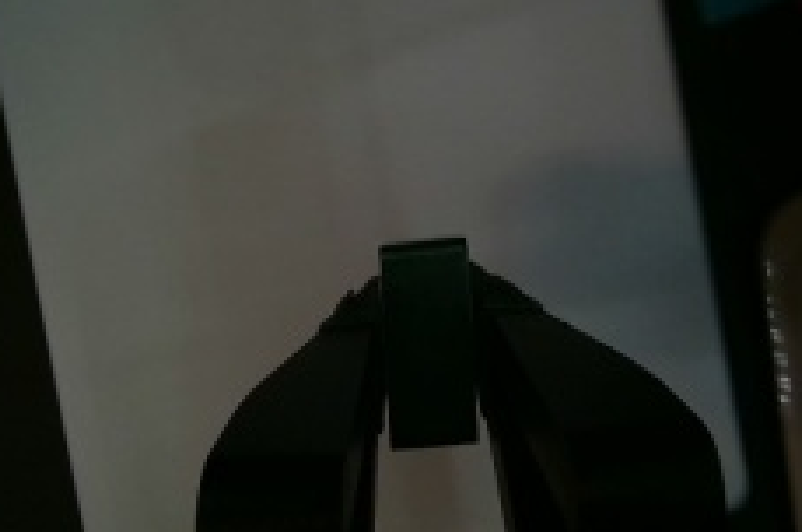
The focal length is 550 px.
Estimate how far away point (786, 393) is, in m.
0.21
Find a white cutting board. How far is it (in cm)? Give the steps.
Position in the image: (246, 47)
Edge pixels: (25, 221), (675, 100)
Apparent span = sqrt((675 - 25)^2 + (221 - 100)^2) = 661 px
True span: about 29.1 cm
Distance = focal length * true span / apparent span = 550 * 29.1 / 661 = 24.2 cm
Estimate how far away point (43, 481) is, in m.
0.26
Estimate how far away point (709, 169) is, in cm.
21.6
